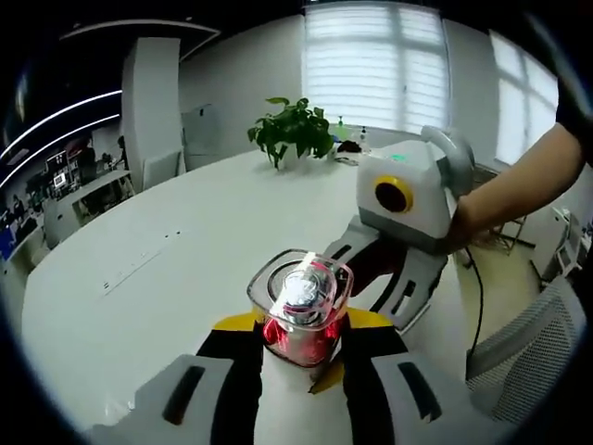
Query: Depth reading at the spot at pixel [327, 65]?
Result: Roughly 1741mm from the viewpoint.
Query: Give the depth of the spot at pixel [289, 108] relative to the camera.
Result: I'd say 791mm.
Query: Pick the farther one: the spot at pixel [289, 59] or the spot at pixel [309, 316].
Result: That's the spot at pixel [289, 59].
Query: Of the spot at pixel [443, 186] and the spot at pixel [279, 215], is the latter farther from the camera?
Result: yes
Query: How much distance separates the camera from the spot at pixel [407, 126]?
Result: Maybe 1745mm.
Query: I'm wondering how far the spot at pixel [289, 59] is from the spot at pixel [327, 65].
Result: Roughly 498mm.
